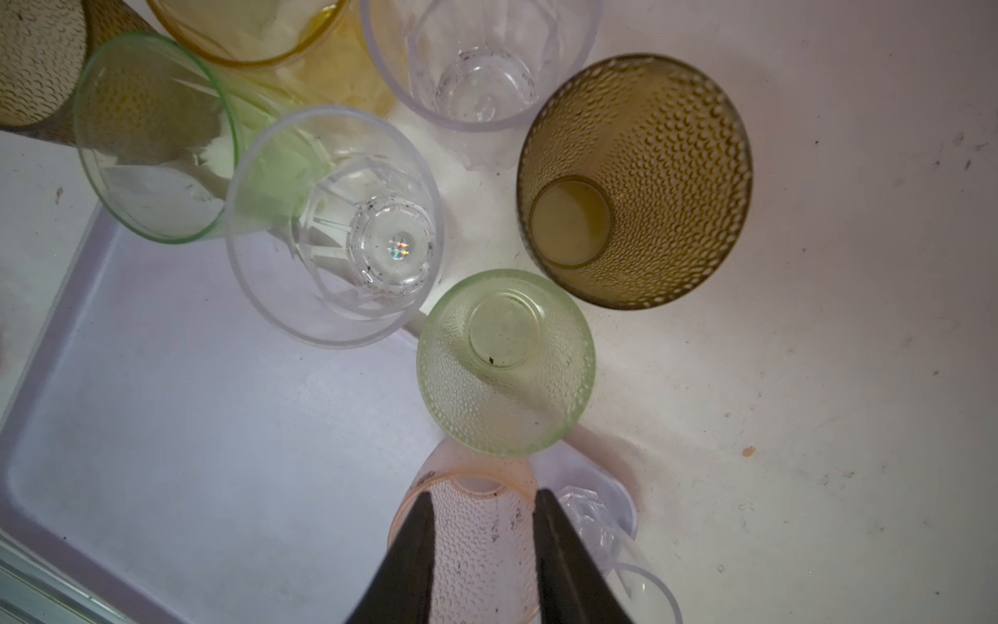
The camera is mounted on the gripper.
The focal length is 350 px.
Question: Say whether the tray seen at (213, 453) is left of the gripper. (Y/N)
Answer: Y

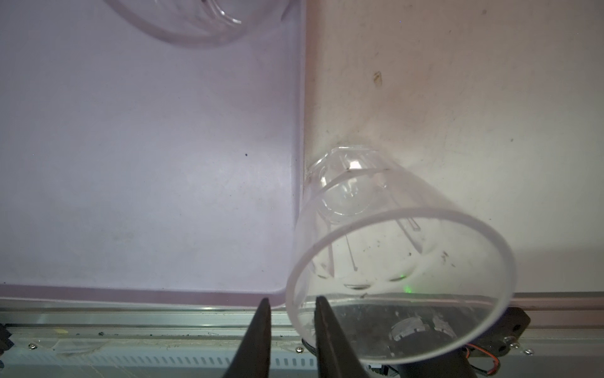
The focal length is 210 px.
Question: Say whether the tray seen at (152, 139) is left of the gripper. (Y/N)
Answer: Y

